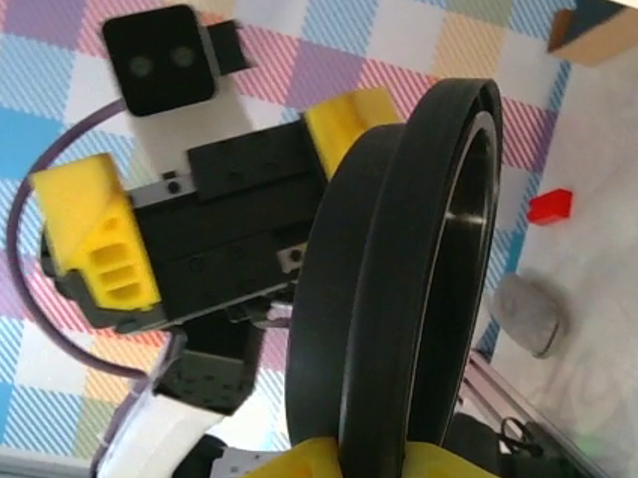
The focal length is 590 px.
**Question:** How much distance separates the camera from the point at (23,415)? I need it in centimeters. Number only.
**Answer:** 80.7

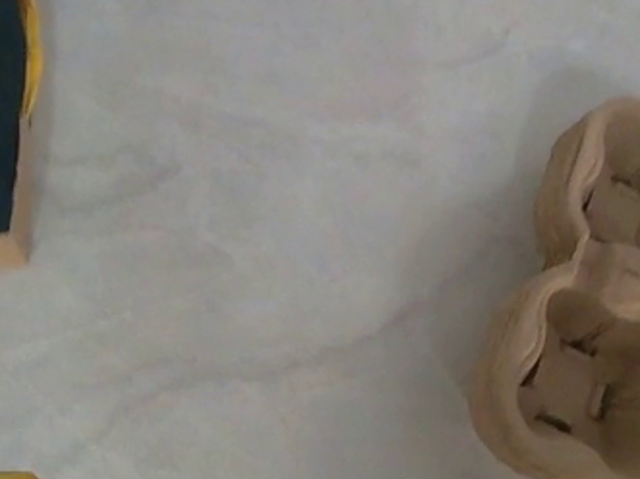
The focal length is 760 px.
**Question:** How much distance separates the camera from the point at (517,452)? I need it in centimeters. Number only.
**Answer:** 35.4

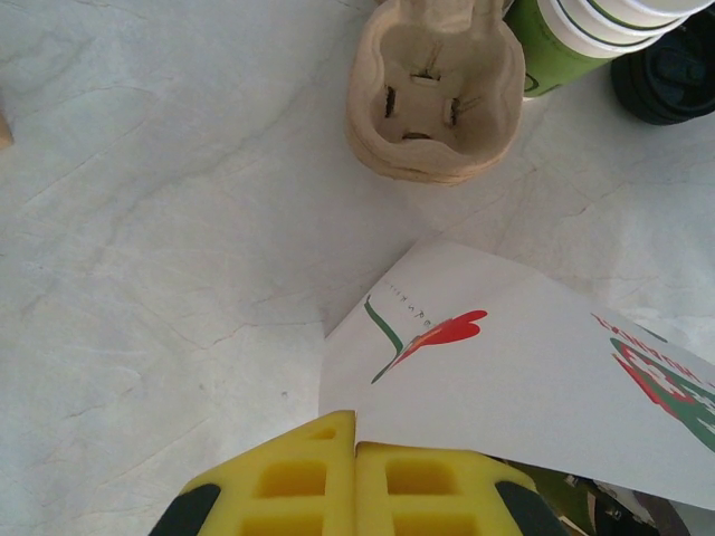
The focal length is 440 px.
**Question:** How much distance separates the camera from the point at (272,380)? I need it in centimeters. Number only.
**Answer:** 32.9

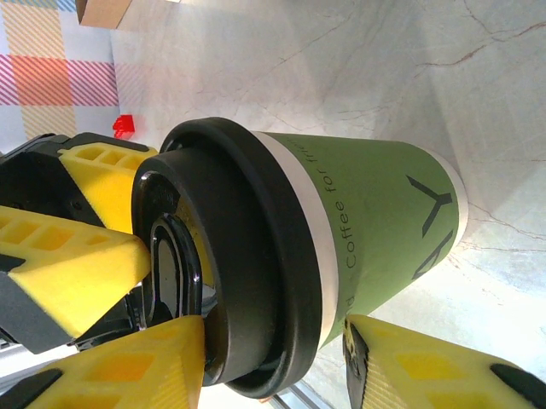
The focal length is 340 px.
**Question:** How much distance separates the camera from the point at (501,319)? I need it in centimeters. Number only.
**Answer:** 14.5

